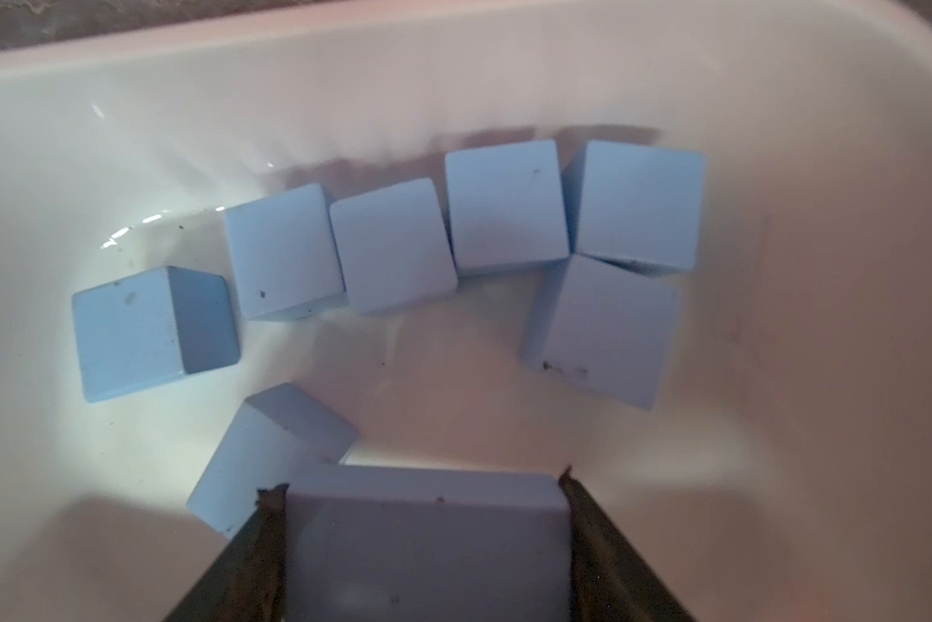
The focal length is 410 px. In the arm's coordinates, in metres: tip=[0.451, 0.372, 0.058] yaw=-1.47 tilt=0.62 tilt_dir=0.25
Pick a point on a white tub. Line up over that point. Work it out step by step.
White tub: pixel (411, 11)
Spot straight below the gripper: (420, 511)
Offset right in the picture ≈ 0.001 m
Offset up in the picture ≈ 0.095 m
Picture right, in the arm's axes = (cos(yaw), sin(yaw)) = (cos(-1.47), sin(-1.47)) = (0.101, -0.995)
Picture up, in the arm's axes = (-sin(yaw), cos(yaw)) = (0.995, 0.101)
Move = offset right · picture right + offset up · picture up = 0.001 · (0.101, -0.995) + 0.095 · (0.995, 0.101) = (0.095, 0.009) m
New position = tip + move = (0.451, 0.372) + (0.095, 0.009) = (0.546, 0.381) m
Length of the move = √(0.095² + 0.009²) = 0.095 m
Lined up already (within 0.02 m)? 0.095 ≥ 0.02, so no
